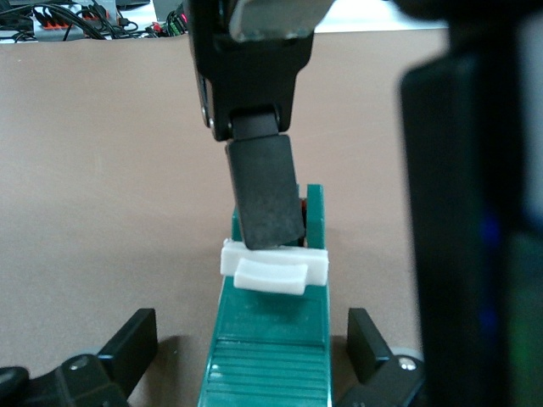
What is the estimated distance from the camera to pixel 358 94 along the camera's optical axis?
37.8 centimetres

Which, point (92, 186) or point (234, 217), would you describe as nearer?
point (234, 217)

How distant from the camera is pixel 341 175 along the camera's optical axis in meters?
0.252

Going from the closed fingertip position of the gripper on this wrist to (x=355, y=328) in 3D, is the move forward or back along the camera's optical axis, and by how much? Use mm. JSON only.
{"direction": "back", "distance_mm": 27}

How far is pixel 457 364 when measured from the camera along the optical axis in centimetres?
6.3

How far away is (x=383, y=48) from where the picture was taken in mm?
523

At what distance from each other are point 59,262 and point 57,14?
677 mm

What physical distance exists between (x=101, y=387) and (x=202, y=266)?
96 millimetres

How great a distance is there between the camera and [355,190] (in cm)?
23.9

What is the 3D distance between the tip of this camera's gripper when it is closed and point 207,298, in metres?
0.029

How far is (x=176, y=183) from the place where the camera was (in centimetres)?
25.1

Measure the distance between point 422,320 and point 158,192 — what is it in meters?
0.214

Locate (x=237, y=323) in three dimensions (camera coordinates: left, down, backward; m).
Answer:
(0.014, 0.045, -0.127)

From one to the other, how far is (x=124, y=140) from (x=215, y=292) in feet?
0.679

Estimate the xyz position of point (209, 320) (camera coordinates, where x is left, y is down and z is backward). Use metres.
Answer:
(0.031, 0.056, -0.160)

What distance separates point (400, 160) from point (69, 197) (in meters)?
0.259

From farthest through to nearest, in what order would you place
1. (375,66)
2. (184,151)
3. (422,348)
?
(375,66) > (184,151) > (422,348)

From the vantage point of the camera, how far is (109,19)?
26.48 inches

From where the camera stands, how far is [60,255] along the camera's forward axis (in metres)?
0.197

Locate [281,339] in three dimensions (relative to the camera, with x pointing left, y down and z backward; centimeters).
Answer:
(-0.3, 4.9, -12.1)

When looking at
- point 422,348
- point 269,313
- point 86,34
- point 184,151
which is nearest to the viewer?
point 422,348

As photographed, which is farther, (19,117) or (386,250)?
(19,117)

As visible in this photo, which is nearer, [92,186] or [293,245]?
[293,245]

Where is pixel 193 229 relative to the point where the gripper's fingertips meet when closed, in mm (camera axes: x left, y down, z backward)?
(41, -48, -47)

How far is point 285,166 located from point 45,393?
0.106 metres

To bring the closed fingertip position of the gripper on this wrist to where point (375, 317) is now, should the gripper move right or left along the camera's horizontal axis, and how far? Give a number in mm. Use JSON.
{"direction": "right", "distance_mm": 59}

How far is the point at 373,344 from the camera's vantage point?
0.395 ft
